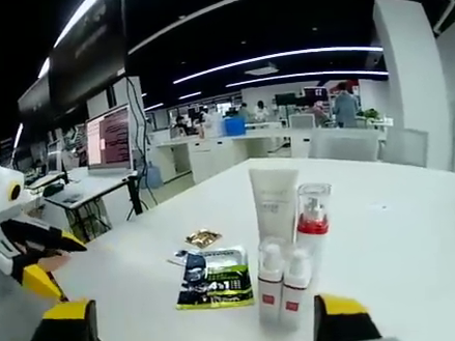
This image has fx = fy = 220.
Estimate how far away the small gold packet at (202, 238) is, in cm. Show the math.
Actual size ~ 6.4 cm
Edge pixels: (191, 244), (215, 232)
Apparent size = sqrt((215 - 191)**2 + (244 - 232)**2) = 27 px
Depth = focal length * actual size / apparent size = 220 * 6.4 / 27 = 52.1 cm
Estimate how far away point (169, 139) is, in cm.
388.7
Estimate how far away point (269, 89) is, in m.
4.910
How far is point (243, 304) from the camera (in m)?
0.288
